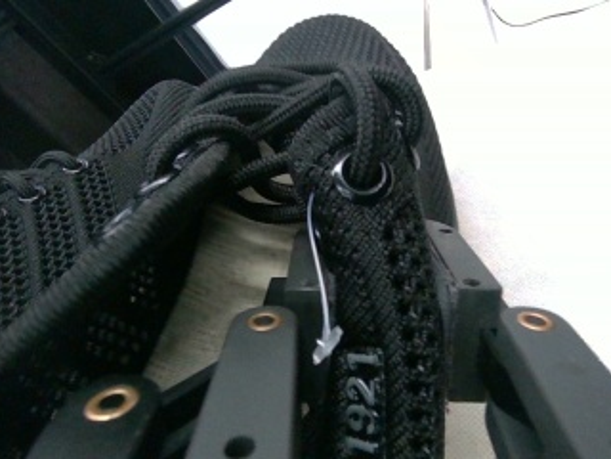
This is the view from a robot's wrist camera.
distance camera the metal eyelet near <363, 176>
Answer in metres. Answer in a sentence.
The distance between the lens and the metal eyelet near <363, 176> is 0.079 metres.

Need depth of the spot at <201, 131> from the camera. Answer in metres. Answer in a sentence.
The estimated depth of the spot at <201, 131> from the camera is 0.097 metres.

Going by depth from the camera, is the spot at <84, 50> the nearer one relative to the spot at <344, 178>?
no

Is the spot at <27, 155> less than 3.1 metres from the camera?
yes

What is the distance between the camera and the spot at <321, 431> in metres? Answer in a sentence.
Relative to the camera, the spot at <321, 431> sits at a depth of 0.078 metres.

